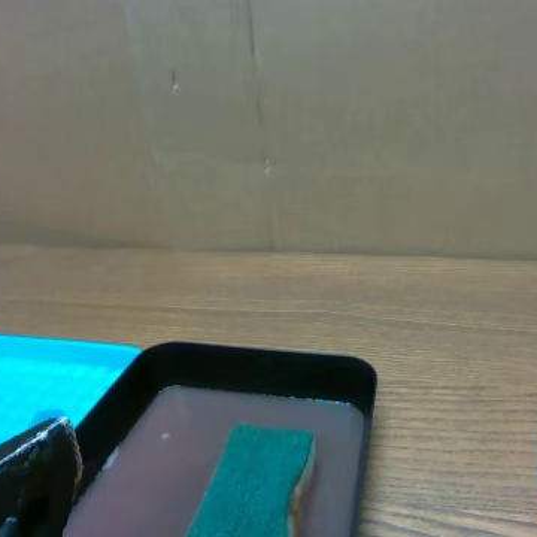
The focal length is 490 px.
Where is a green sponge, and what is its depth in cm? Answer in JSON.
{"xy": [249, 504], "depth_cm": 25.8}
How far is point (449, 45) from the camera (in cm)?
50.4
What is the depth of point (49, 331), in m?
0.493
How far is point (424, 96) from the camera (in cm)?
53.2
